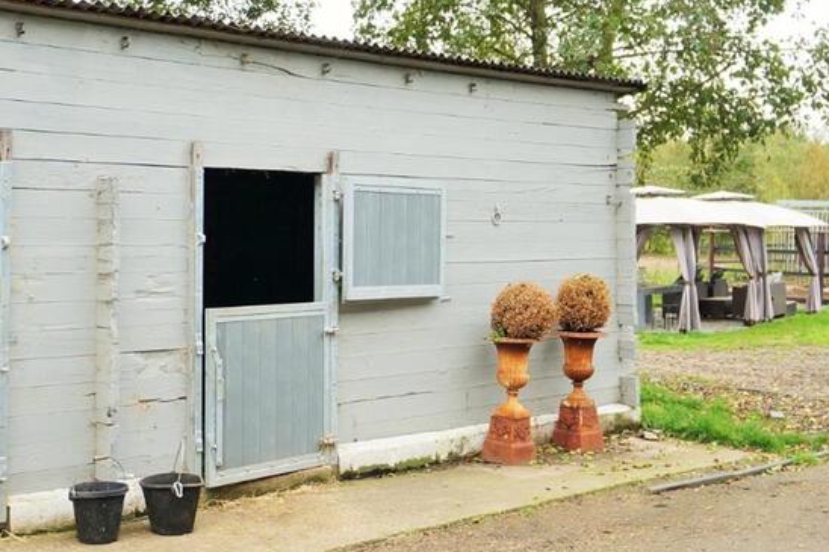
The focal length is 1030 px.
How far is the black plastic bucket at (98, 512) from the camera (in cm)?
538.3
